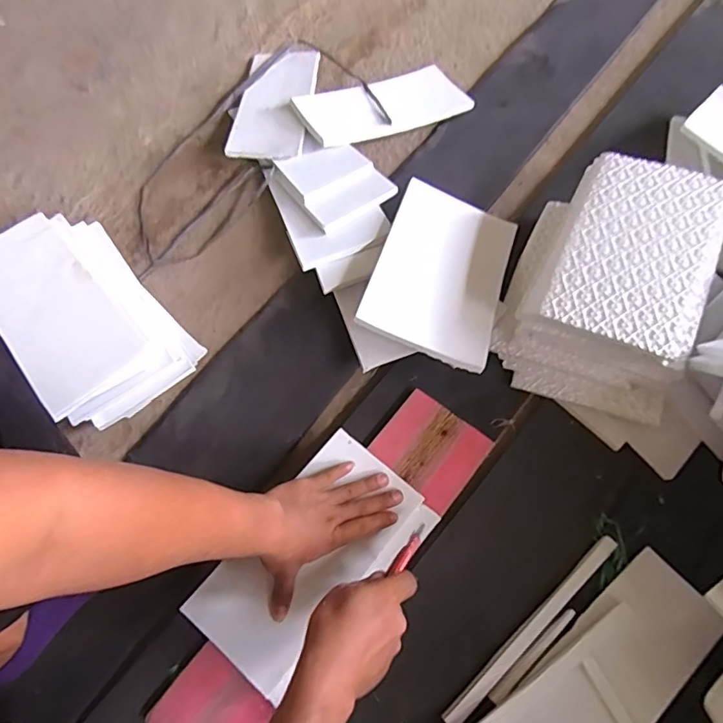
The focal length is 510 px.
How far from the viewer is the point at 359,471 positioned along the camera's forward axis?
24.78 inches

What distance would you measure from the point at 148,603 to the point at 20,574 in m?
0.355

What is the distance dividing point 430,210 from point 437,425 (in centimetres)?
31.2

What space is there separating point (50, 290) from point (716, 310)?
2.881 feet

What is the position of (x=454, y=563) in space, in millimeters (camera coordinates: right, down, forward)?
(113, 246, 624)

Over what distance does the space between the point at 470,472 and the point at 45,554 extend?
48.0 cm

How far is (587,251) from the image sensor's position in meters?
0.606

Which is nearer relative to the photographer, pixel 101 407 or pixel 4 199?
pixel 101 407

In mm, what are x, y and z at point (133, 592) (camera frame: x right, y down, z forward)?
(-268, 273, 604)

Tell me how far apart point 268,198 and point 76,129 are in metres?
0.385

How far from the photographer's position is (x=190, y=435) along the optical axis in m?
0.683

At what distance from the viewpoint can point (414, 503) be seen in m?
0.618

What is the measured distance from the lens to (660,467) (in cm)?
65.0

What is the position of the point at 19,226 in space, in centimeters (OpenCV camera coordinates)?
(-46.3, -18.2, 69.4)

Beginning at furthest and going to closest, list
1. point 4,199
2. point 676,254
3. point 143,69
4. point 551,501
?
point 143,69, point 4,199, point 551,501, point 676,254

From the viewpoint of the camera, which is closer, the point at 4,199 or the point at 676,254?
the point at 676,254

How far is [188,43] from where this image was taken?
925mm

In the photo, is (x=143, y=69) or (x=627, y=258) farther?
(x=143, y=69)

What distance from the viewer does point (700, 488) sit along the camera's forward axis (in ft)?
2.042

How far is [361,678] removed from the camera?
1.433 ft

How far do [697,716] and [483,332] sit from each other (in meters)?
0.473

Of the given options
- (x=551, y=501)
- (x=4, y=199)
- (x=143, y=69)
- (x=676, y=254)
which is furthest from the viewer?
(x=143, y=69)

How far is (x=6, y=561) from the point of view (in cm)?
27.9
